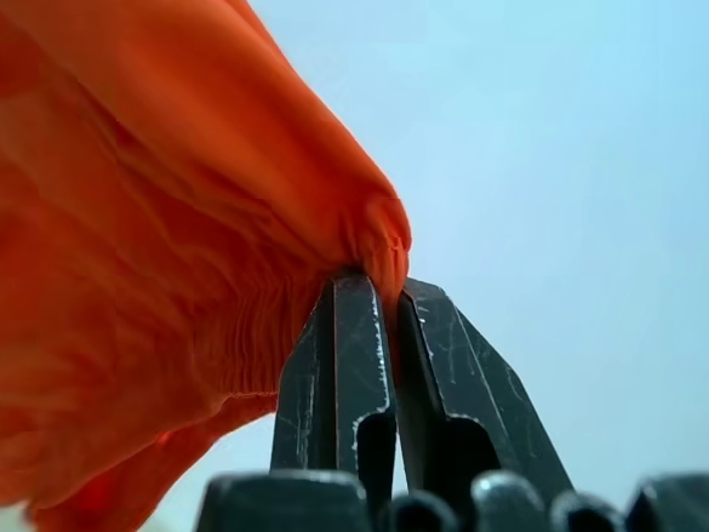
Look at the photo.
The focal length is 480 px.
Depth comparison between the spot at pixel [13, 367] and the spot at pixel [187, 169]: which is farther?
The spot at pixel [13, 367] is further away.
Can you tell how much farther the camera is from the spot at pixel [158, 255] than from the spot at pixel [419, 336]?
5 centimetres.
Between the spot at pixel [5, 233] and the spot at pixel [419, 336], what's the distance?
It's about 14 centimetres.
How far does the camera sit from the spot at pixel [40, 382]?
I'd say 15 centimetres.
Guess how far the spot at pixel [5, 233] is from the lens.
Approximately 14 centimetres.
